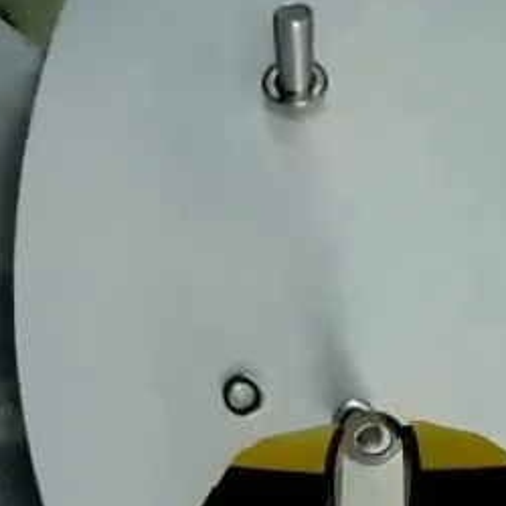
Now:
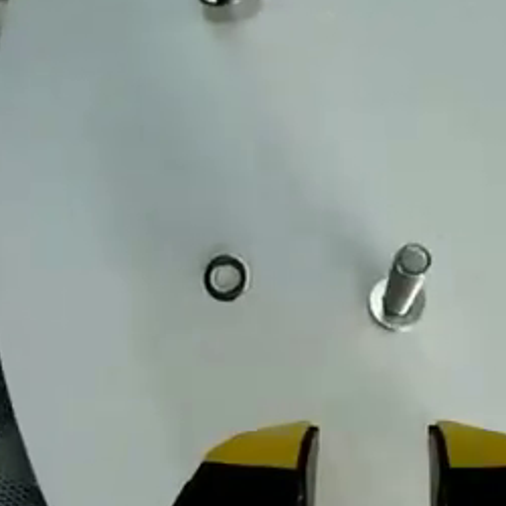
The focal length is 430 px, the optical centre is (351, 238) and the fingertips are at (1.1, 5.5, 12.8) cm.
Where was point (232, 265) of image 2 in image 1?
[248, 385]
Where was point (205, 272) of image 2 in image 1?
[224, 387]
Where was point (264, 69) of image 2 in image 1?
[311, 188]
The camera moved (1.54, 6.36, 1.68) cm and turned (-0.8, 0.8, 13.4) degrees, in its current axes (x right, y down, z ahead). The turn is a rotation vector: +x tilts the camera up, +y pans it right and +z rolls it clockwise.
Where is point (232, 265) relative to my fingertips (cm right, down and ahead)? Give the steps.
In image 1: (248, 385)
Lens distortion: too large to triangulate
Depth by eye ~ 16.9 cm
Right of the camera = (x - centre x) * depth / focal length = (232 - 351) * 16.9 / 430 = -4.7 cm
Down from the camera = (y - centre y) * depth / focal length = (265 - 238) * 16.9 / 430 = 1.1 cm
From the fingertips = (right, down, depth) - fingertips = (-4.7, 1.1, 16.9) - (1.1, 5.5, 12.8) = (-5.8, -4.4, 4.1) cm
Between the fingers? no
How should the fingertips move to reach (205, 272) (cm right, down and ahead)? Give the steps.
In image 1: (224, 387)
Lens distortion: too large to triangulate
Depth by eye ~ 16.8 cm
Right of the camera ~ -6.0 cm
Down from the camera ~ 1.4 cm
From the fingertips = (right, down, depth) - fingertips = (-6.0, 1.4, 16.8) - (1.1, 5.5, 12.8) = (-7.1, -4.1, 4.0) cm
Between the fingers? no
